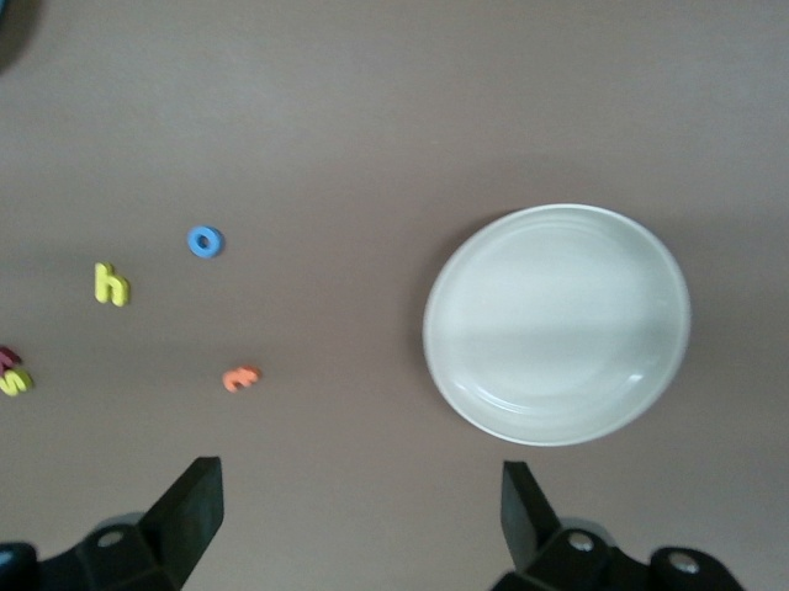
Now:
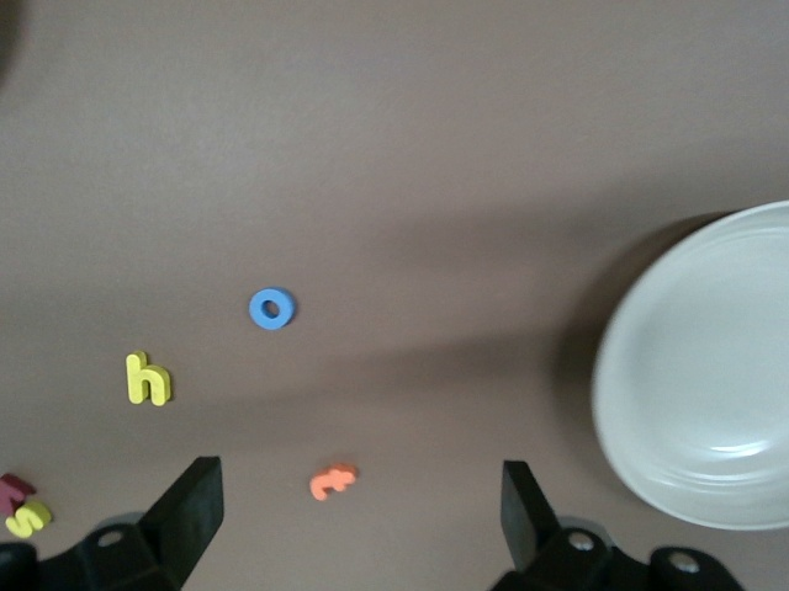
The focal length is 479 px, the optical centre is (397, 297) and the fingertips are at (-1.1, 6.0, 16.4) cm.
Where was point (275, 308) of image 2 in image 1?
[207, 242]
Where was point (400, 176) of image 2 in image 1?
[303, 154]
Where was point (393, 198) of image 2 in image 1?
[298, 170]
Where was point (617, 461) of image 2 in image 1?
[439, 381]
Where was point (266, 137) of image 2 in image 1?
[209, 116]
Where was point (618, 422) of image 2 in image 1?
[441, 351]
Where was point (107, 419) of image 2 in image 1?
[79, 312]
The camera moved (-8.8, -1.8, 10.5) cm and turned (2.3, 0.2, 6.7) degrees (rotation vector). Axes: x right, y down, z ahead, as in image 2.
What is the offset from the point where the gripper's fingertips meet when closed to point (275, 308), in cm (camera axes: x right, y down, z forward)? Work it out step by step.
Same point in image 1: (207, 242)
Lens distortion: small
Corrected for the turn = (207, 242) rotated by (-2.3, -0.2, -6.7) degrees = (202, 284)
Parallax in x = 202 - 275 = -73 px
Pixels from centre = 202 - 397 = -195 px
Depth = (focal length × move right - pixels from centre × move ahead) / parallax = (479 × (-8.8) - (-195) × 10.5) / (-73) = (-4215.2 - (-2047.5)) / (-73) = -2167.7 / (-73) = 29.7 cm
Right of the camera = (x - centre x) × depth / focal length = (275 - 397) × 29.7 / 479 = -7.6 cm
Down from the camera = (y - centre y) × depth / focal length = (308 - 297) × 29.7 / 479 = 0.7 cm
From the fingertips = (right, down, depth) - fingertips = (-7.6, 0.7, 29.7) - (-1.1, 6.0, 16.4) = (-6.5, -5.3, 13.3) cm
Between the fingers? no
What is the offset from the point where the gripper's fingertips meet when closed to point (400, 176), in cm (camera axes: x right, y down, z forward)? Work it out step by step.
Same point in image 1: (303, 154)
Lens distortion: small
Corrected for the turn = (303, 154) rotated by (-2.3, -0.2, -6.7) degrees = (287, 186)
Parallax in x = 287 - 400 = -113 px
Pixels from centre = 287 - 397 = -110 px
Depth = (focal length × move right - pixels from centre × move ahead) / parallax = (479 × (-8.8) - (-110) × 10.5) / (-113) = (-4215.2 - (-1155)) / (-113) = -3060.2 / (-113) = 27.1 cm
Right of the camera = (x - centre x) × depth / focal length = (400 - 397) × 27.1 / 479 = 0.2 cm
Down from the camera = (y - centre y) × depth / focal length = (176 - 297) × 27.1 / 479 = -6.8 cm
From the fingertips = (right, down, depth) - fingertips = (0.2, -6.8, 27.1) - (-1.1, 6.0, 16.4) = (1.3, -12.8, 10.7) cm
Between the fingers? no
